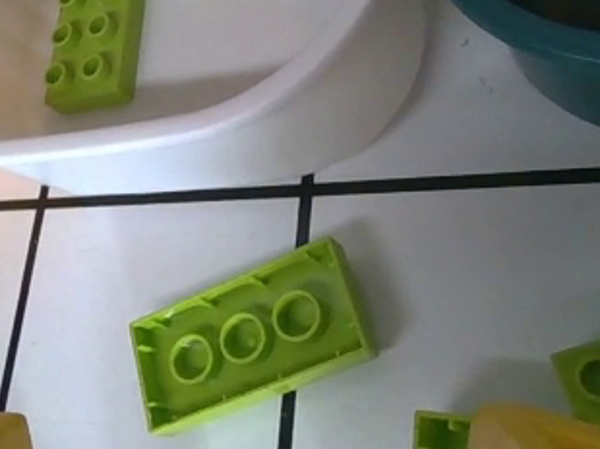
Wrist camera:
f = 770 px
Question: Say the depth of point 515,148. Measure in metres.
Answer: 0.200 m

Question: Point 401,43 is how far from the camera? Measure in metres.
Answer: 0.182 m

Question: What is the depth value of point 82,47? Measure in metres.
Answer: 0.256 m

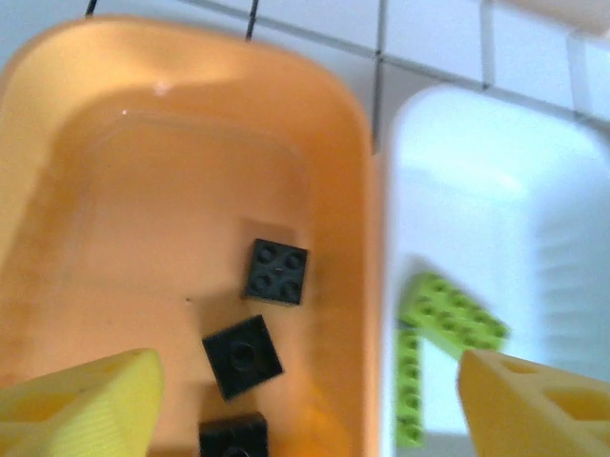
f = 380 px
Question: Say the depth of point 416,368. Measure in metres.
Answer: 0.218 m

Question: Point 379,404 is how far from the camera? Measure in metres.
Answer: 0.154 m

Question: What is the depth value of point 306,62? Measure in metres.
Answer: 0.190 m

